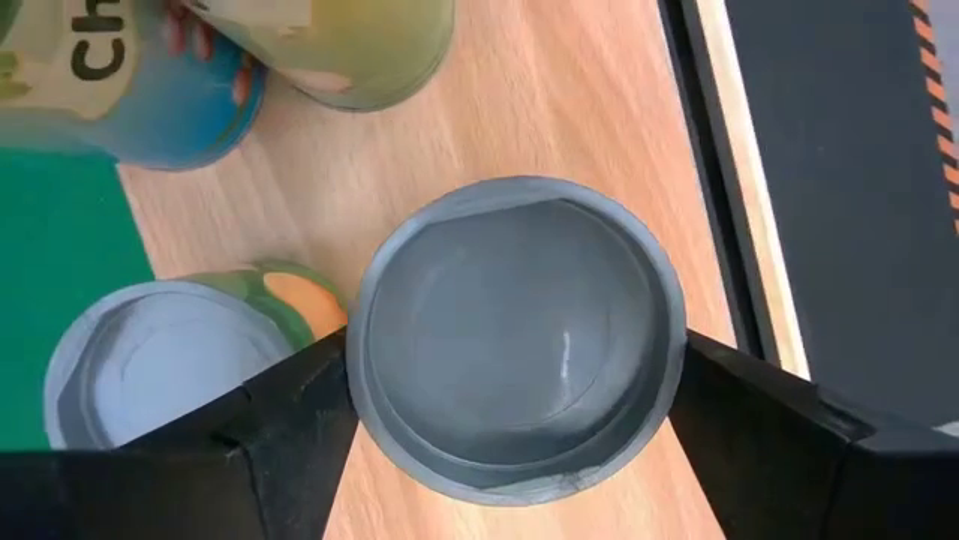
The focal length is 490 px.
> Horizontally in the image, is the yellow-green can at (357, 50) on the left or the right of the grey lid at (517, 327)?
left
> In the image, to move the grey lid at (517, 327) to the yellow-green can at (357, 50), is the direction down or up?
up
